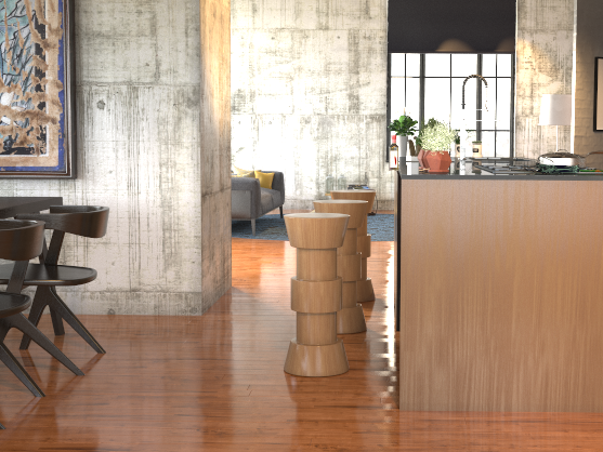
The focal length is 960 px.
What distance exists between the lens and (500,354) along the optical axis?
503 cm

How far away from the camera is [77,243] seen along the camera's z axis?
25.9ft

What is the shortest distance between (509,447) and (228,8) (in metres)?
5.72

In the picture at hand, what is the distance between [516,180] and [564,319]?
780 mm

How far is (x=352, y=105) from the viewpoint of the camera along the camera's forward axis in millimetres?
18669

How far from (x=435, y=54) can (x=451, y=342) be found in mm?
14174

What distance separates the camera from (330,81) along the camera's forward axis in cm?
1865

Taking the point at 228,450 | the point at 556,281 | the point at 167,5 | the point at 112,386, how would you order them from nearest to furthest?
1. the point at 228,450
2. the point at 556,281
3. the point at 112,386
4. the point at 167,5

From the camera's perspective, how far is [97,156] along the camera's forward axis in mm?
7801

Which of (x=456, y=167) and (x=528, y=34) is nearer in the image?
(x=456, y=167)

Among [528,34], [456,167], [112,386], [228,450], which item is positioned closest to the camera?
[228,450]

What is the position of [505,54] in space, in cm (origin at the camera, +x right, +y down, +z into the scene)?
(396, -334, 1841)

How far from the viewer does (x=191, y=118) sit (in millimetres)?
7708

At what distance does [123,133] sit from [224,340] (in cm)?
198

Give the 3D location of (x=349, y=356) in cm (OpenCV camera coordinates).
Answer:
(32, 86, 637)

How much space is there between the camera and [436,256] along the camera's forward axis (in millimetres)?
5013

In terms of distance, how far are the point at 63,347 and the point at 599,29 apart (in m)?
7.65

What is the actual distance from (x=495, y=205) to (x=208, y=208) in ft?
11.8

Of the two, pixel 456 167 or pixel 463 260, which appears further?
pixel 456 167

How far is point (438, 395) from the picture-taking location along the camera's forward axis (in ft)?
16.7

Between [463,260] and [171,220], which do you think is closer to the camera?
[463,260]

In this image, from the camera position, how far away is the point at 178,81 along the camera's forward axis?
7689 mm

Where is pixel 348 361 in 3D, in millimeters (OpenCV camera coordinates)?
(303, 878, 6216)
